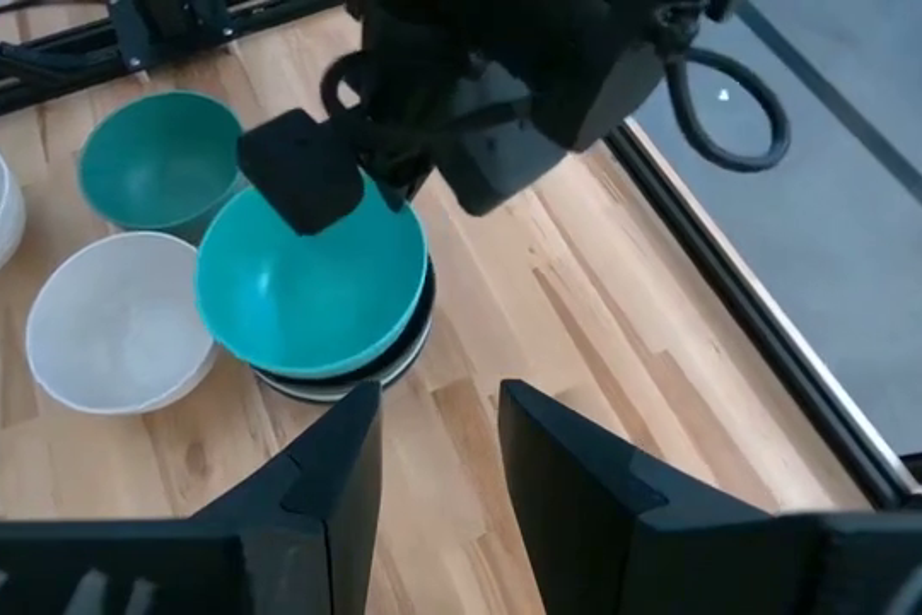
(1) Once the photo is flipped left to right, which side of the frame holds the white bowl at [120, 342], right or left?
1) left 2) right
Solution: 2
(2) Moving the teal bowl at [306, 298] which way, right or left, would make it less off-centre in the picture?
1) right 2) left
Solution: 1
